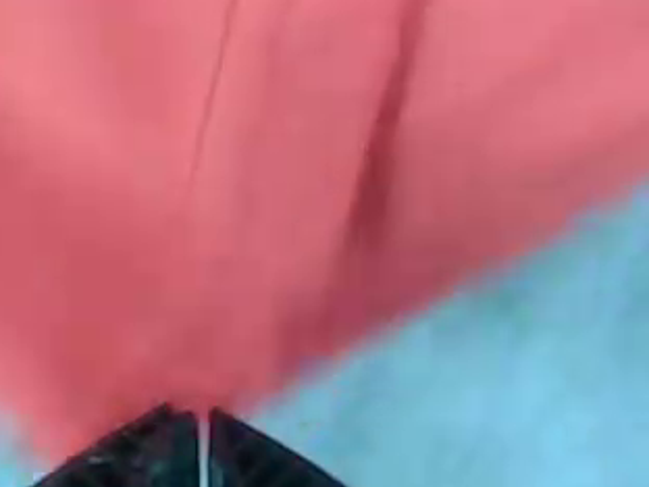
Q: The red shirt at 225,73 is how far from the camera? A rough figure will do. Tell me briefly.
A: That's 5 inches.
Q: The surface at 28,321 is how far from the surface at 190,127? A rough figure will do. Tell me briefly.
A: ~2 inches
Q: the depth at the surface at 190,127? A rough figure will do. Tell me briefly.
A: Around 6 inches.
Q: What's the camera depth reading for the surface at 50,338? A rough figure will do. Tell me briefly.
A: 7 inches from the camera.
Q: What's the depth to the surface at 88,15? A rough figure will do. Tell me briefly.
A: About 5 inches.
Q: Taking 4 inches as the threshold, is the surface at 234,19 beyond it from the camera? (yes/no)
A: Yes
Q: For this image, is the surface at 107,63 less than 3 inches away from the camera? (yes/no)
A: No
